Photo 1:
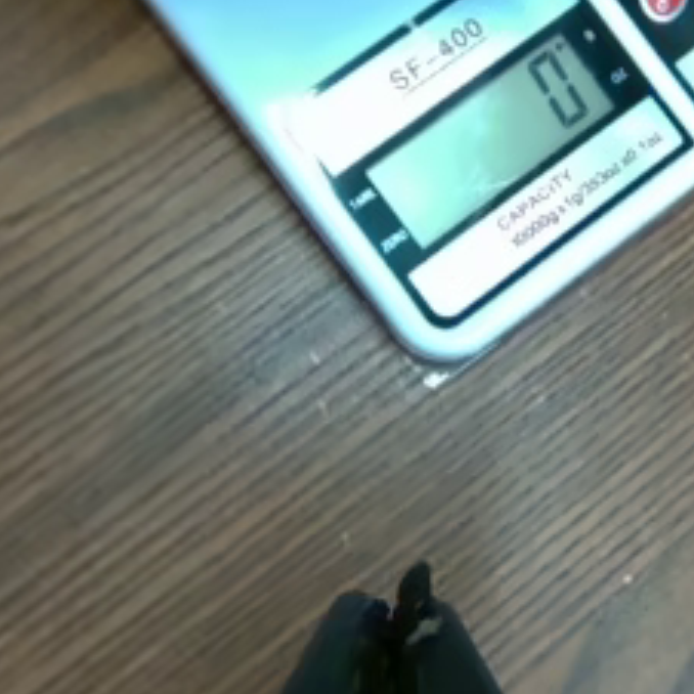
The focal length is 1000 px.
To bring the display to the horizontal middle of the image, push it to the left.
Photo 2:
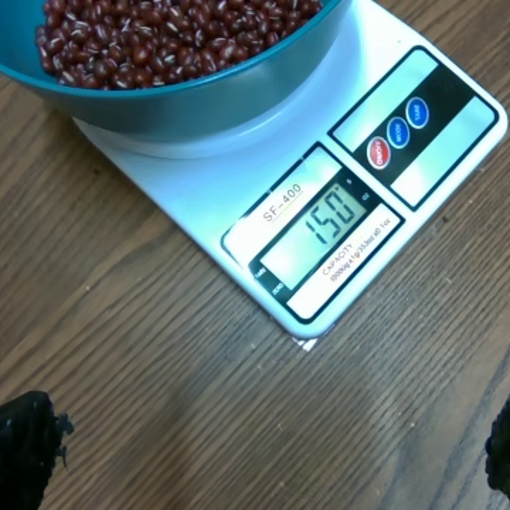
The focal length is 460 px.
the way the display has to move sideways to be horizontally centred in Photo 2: left.
